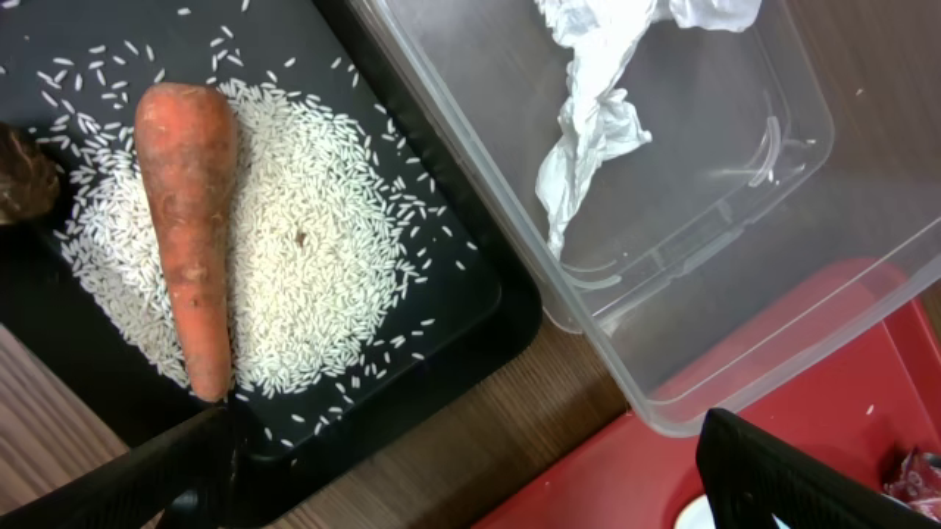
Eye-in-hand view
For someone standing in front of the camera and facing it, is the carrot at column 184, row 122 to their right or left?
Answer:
right
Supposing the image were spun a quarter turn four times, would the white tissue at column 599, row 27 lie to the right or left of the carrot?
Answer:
right
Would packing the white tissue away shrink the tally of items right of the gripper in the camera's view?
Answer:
yes
